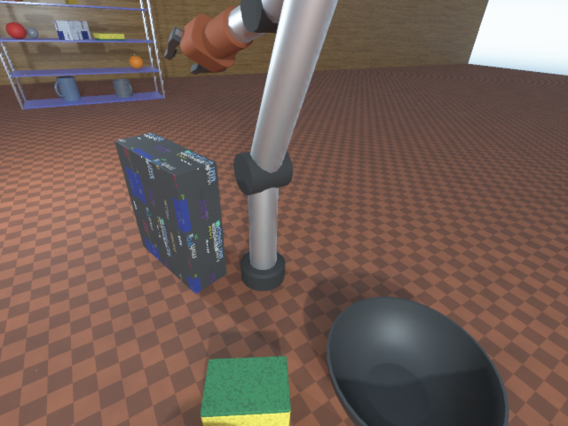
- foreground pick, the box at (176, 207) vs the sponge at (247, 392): sponge
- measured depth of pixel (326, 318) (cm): 43.5
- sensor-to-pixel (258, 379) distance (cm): 31.7
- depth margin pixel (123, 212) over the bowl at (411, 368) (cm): 28.2
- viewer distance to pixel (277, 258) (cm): 48.9
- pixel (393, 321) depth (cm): 39.3
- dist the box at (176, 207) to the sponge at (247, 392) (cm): 23.2
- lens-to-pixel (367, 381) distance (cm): 35.6
